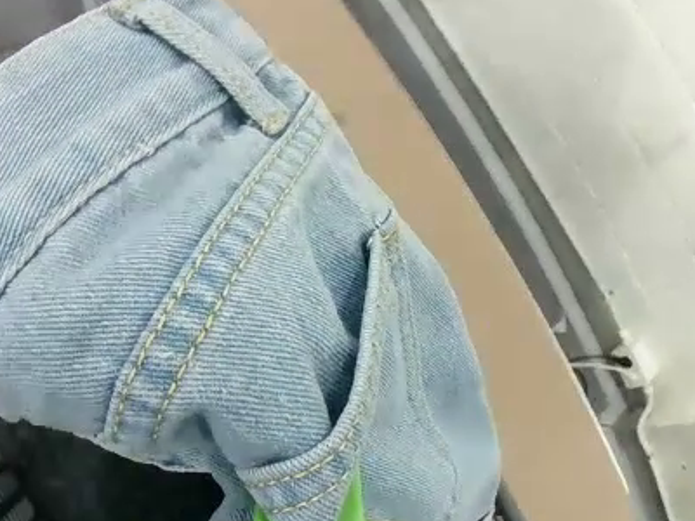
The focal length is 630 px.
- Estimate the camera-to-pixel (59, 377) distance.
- Roughly 10.1cm.
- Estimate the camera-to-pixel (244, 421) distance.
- Roughly 10.8cm.
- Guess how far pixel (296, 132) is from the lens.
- 12.5cm from the camera.
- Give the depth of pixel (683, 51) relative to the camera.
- Roughly 120.2cm from the viewpoint.
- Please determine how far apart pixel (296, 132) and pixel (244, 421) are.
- That's roughly 5.7cm.
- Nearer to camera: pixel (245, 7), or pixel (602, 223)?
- Going with pixel (245, 7).
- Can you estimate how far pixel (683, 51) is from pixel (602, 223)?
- Close to 54.9cm.
